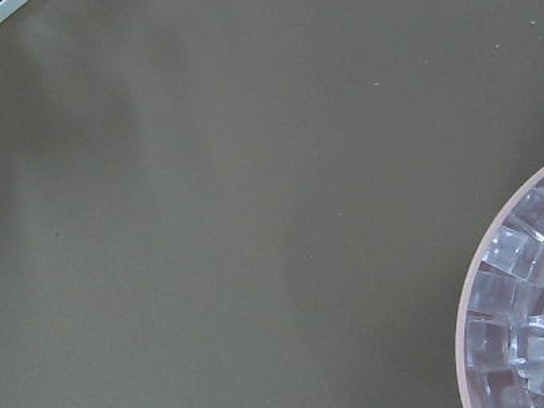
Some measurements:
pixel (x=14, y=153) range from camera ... 40 centimetres
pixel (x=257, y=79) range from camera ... 38 centimetres
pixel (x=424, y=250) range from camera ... 36 centimetres
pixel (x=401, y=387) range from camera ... 36 centimetres
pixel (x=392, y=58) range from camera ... 37 centimetres
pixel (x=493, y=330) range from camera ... 29 centimetres
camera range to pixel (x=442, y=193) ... 36 centimetres
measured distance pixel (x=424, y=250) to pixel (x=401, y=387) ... 8 centimetres
